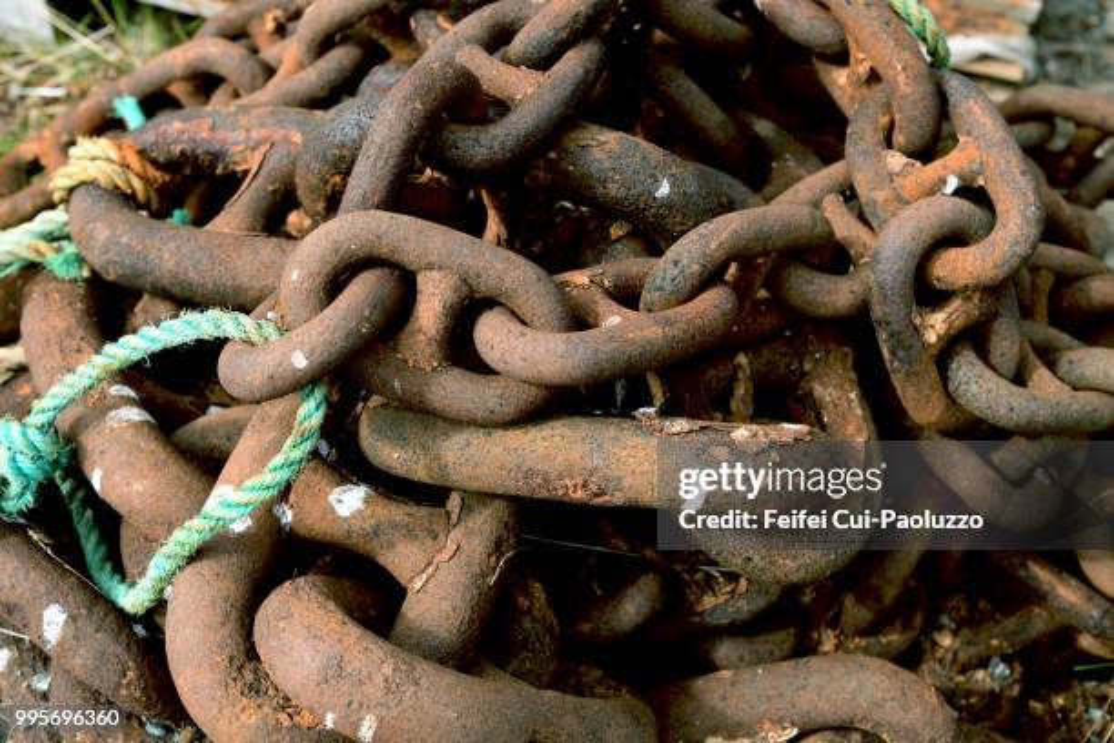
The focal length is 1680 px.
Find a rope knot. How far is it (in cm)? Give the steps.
Pixel: (108, 172)
Edges: (59, 168), (166, 177)
Size in pixels = sqrt((166 - 59)**2 + (177 - 168)**2) = 107 px
Real size ~ 8.0 cm
Depth = focal length * real size / size in pixels = 1680 * 8.0 / 107 = 125.6 cm
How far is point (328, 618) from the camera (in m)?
1.009
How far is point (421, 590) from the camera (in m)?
1.057
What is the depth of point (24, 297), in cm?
126.8
